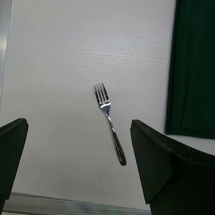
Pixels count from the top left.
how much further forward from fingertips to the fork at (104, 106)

14.2cm

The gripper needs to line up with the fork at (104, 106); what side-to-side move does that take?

right 4.3cm

